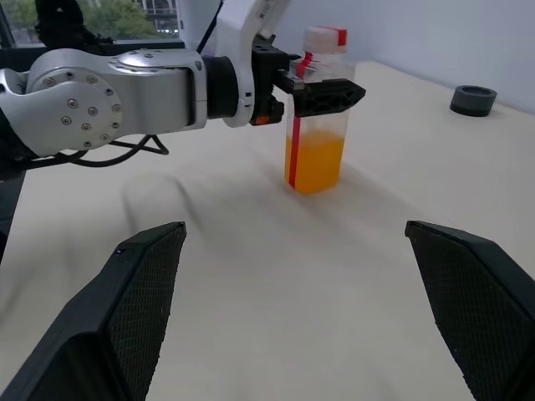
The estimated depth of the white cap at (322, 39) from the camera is 26 centimetres.
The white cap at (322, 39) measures 2 centimetres across.
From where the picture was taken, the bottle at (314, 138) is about 31 centimetres away.
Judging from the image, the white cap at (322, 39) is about 3 centimetres long.
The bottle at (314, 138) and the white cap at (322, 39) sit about 9 centimetres from each other.
